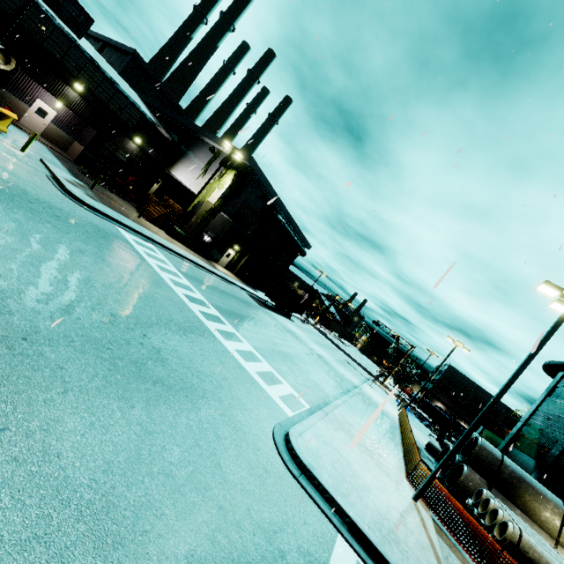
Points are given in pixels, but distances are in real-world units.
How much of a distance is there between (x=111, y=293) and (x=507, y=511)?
1843cm

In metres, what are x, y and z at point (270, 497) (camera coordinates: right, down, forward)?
(-0.23, 4.49, 5.87)

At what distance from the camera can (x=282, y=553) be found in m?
4.86

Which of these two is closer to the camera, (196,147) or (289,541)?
(289,541)

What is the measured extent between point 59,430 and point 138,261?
1084 cm

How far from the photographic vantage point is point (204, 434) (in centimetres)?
610

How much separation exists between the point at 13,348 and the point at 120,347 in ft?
7.14

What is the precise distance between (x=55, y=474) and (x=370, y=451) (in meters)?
12.1

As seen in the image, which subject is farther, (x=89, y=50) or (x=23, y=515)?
(x=89, y=50)

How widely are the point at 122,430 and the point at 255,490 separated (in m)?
2.91

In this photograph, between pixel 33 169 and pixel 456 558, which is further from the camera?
pixel 33 169

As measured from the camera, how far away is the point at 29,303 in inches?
230

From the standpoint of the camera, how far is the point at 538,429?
25.6m

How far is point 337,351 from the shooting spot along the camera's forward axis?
4962cm

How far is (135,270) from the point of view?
12.1 meters

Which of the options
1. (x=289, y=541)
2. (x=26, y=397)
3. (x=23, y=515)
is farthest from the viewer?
(x=289, y=541)

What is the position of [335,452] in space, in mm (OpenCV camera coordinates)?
(1799, 5754, 9516)

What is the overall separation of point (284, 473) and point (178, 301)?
8284 mm

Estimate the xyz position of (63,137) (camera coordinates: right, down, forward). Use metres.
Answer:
(-19.74, -13.07, 25.42)

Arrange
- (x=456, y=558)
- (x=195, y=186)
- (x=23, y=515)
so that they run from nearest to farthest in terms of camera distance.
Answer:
(x=23, y=515)
(x=456, y=558)
(x=195, y=186)

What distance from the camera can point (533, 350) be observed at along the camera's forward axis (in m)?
2.15

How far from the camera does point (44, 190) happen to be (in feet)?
42.4

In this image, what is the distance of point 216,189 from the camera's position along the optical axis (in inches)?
1083
